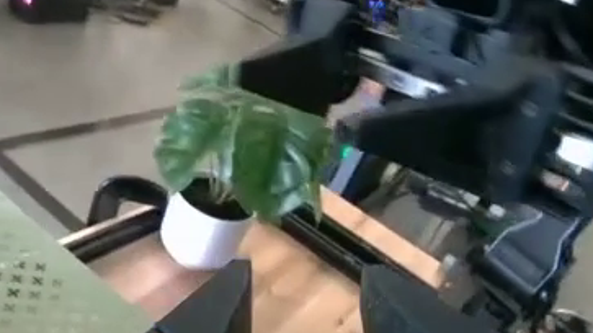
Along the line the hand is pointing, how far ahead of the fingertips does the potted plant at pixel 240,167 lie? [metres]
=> 0.346
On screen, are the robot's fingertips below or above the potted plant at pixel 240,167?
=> below
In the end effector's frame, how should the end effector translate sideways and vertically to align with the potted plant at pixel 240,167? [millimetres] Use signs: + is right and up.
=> [-26, -73]
